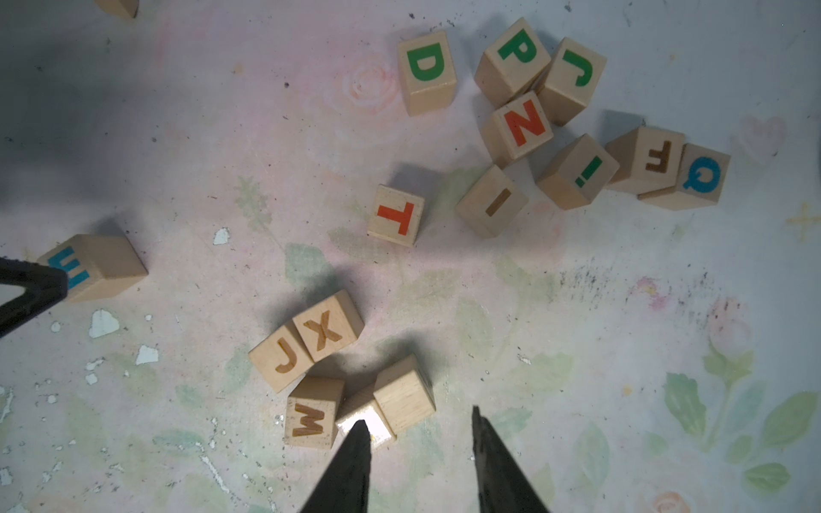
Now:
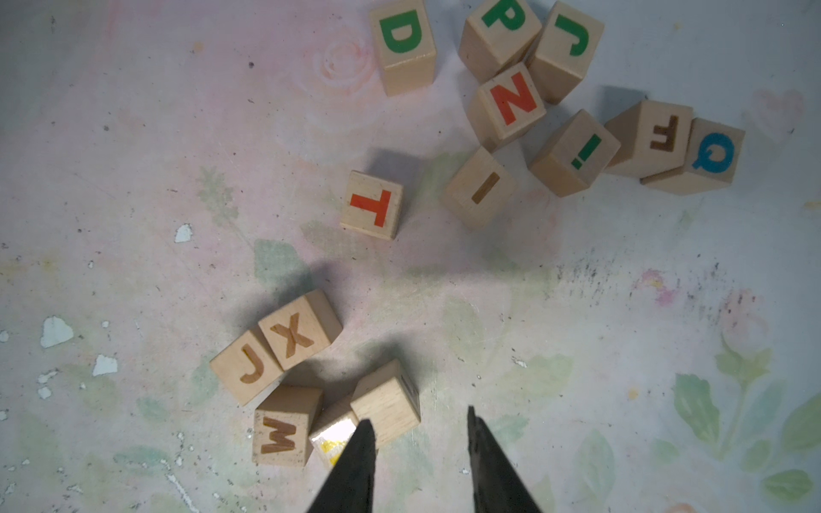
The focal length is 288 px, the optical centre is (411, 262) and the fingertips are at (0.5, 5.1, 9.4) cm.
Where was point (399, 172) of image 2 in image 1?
[418, 185]
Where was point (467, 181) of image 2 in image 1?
[481, 195]
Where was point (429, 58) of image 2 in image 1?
[450, 86]
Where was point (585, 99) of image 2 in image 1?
[588, 123]
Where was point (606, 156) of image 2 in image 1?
[606, 176]
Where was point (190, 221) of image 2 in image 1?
[228, 225]
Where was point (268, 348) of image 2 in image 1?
[301, 341]
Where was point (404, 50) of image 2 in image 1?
[428, 78]
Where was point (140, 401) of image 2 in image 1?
[178, 388]
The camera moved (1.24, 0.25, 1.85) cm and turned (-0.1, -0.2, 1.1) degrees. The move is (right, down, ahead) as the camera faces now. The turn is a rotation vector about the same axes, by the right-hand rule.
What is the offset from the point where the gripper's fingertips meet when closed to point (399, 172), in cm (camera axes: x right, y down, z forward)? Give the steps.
In image 1: (418, 185)
Lens distortion: small
Without the rotation = (418, 185) rotated by (0.1, 0.2, -1.1) degrees = (418, 184)
Shift in x = 418 - 399 = 19 px
Pixels from centre = 418 - 411 = 7 px
Depth = (focal length * move right - pixels from centre * move ahead) / shift = (288 * 1.24 - 7 * 1.85) / 19 = (357.12 - 12.95) / 19 = 344.17 / 19 = 18.1 cm
Right of the camera ~ -0.8 cm
Down from the camera ~ -5.2 cm
Offset = (right, down, depth) - fingertips = (-0.8, -5.2, 18.1) - (0.5, 5.1, 9.4) = (-1.3, -10.3, 8.7) cm
Would closing now pinch that exact spot? no
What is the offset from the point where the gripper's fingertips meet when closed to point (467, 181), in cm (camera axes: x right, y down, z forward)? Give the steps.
In image 1: (481, 195)
Lens distortion: small
Without the rotation = (481, 195) rotated by (0.1, 0.2, -1.1) degrees = (481, 193)
Shift in x = 481 - 467 = 14 px
Pixels from centre = 481 - 411 = 70 px
Depth = (focal length * move right - pixels from centre * move ahead) / shift = (288 * 1.24 - 70 * 1.85) / 14 = (357.12 - 129.5) / 14 = 227.62 / 14 = 16.3 cm
Right of the camera ~ 3.1 cm
Down from the camera ~ -4.2 cm
Offset = (right, down, depth) - fingertips = (3.1, -4.2, 16.3) - (0.5, 5.1, 9.4) = (2.6, -9.3, 6.9) cm
Would closing now pinch that exact spot? no
